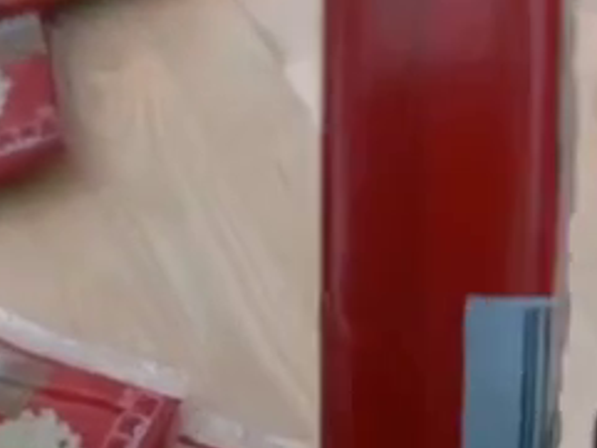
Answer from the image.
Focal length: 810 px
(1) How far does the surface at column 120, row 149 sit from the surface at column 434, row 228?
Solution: About 14.2 inches
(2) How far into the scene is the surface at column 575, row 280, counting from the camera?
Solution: About 12.3 inches
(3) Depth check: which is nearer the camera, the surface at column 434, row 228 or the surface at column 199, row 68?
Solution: The surface at column 434, row 228
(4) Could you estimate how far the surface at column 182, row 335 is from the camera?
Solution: About 13.7 inches
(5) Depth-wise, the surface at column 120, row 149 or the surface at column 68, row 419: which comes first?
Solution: The surface at column 68, row 419
